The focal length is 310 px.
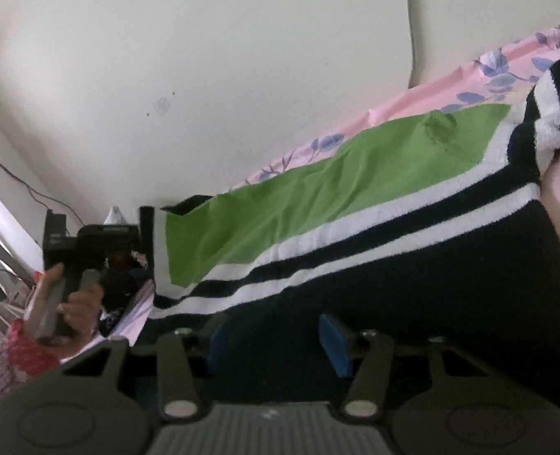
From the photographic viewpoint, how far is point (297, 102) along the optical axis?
41.9cm

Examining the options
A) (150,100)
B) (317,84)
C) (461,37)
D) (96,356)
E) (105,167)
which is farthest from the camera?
(105,167)

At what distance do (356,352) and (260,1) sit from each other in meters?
0.425

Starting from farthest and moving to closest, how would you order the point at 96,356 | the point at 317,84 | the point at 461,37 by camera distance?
1. the point at 317,84
2. the point at 461,37
3. the point at 96,356

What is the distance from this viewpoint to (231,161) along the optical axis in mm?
524

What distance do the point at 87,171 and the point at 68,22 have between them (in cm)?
38.1

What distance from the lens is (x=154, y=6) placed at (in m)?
0.363

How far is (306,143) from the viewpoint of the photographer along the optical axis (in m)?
0.457

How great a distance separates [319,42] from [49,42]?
59.0 cm

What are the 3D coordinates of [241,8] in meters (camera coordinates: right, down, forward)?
(-0.050, -0.307, 0.343)

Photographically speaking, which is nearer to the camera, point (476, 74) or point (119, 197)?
point (476, 74)

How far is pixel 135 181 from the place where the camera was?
631 mm

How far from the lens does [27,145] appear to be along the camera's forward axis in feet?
2.202

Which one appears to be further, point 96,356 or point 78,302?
point 78,302

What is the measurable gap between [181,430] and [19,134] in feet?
3.412

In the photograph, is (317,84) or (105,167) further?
(105,167)

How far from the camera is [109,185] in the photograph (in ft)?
2.176

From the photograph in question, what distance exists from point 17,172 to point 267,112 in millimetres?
836

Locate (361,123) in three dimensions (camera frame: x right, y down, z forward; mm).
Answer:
(112, -143, 394)

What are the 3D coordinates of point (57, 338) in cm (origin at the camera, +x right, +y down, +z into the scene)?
(-25.1, 12.1, 26.1)

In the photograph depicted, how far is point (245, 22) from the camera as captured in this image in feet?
1.171

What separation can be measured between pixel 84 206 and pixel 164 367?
875 millimetres

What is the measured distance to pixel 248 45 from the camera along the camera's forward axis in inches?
14.94
